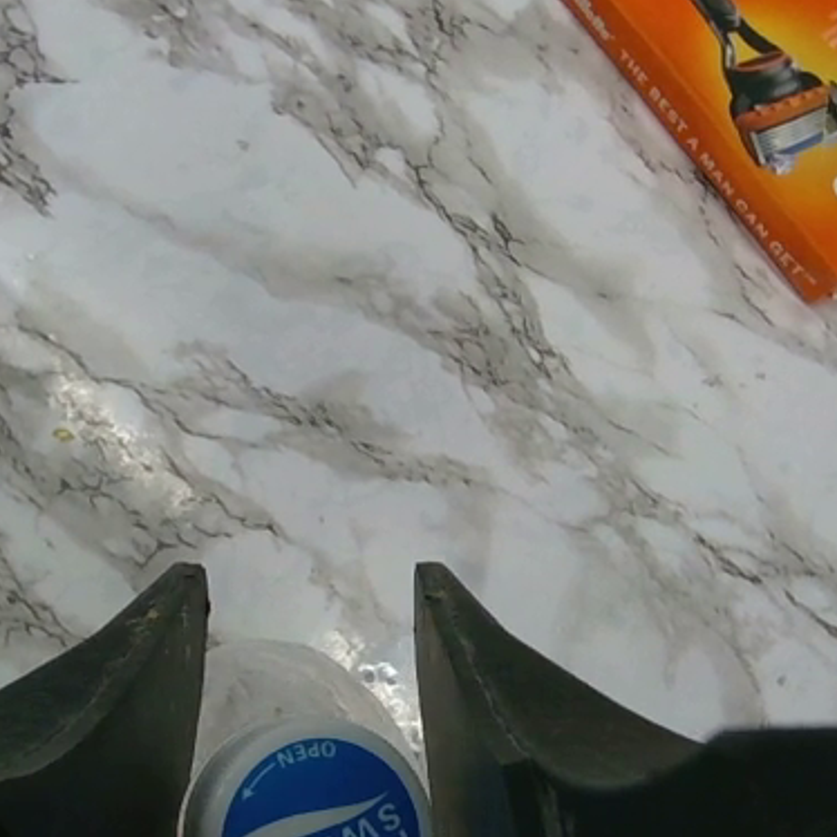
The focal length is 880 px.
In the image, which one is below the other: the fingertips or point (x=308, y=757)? Point (x=308, y=757)
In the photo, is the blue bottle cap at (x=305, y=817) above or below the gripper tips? Below
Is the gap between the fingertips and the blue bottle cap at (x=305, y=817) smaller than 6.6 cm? Yep
